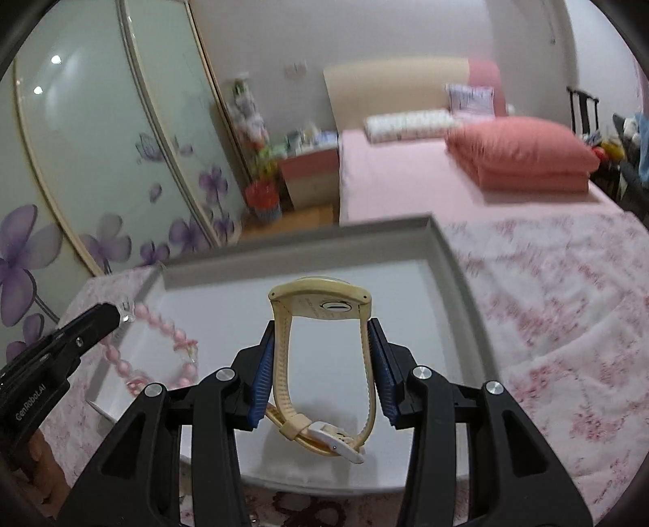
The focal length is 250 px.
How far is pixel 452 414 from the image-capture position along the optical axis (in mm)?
53

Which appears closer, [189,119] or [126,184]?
[126,184]

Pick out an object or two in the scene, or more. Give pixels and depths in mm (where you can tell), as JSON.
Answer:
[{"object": "bracelet", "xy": [170, 344]}, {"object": "watch", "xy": [320, 308], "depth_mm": 115}, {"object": "cloth", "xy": [568, 316]}, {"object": "tray", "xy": [446, 251], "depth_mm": 170}]

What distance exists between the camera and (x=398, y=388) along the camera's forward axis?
0.231ft

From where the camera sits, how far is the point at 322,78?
1.564 m

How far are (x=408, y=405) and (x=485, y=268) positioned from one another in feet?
0.570

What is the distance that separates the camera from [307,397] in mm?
146

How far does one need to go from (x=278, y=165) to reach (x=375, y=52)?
121.1cm

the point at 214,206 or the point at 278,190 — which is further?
the point at 278,190

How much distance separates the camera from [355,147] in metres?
1.469

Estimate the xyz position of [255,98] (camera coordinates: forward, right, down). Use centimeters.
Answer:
(168.5, -56.5, -135.7)

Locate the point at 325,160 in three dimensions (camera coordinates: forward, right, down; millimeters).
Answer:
(1671, 8, -726)

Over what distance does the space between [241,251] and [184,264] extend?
85mm

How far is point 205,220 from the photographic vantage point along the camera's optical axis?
1485 mm

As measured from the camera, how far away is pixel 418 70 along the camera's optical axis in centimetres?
137.3

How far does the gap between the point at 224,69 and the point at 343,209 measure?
1763 millimetres

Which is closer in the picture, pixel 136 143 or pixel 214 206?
pixel 136 143

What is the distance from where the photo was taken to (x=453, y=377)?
128 millimetres
